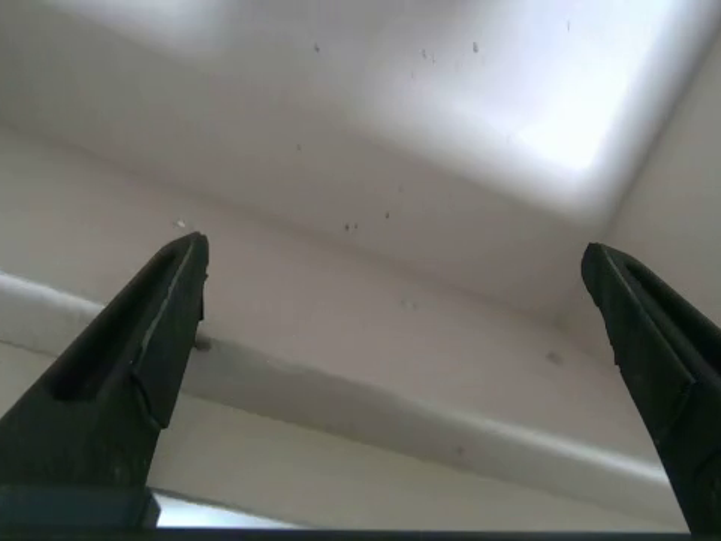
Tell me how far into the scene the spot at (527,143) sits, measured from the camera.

26.0cm.

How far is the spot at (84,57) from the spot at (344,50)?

12.0cm.

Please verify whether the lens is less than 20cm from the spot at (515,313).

No.

